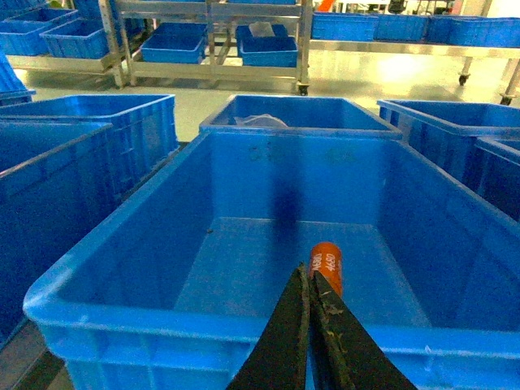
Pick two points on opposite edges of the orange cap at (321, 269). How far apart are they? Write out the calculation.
Physical size ~ 3.7 cm
Edge pixels: (310, 269), (341, 269)
Size in the image = 341 - 310 = 31 px
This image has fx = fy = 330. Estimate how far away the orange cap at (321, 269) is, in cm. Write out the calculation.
Depth = focal length * physical size / size in the image = 330 * 3.7 / 31 = 39.4 cm
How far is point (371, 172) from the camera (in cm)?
53.8
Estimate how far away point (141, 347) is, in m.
0.160
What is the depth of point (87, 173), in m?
0.489
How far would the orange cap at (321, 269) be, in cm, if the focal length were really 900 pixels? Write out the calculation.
Depth = focal length * physical size / size in the image = 900 * 3.7 / 31 = 107.4 cm
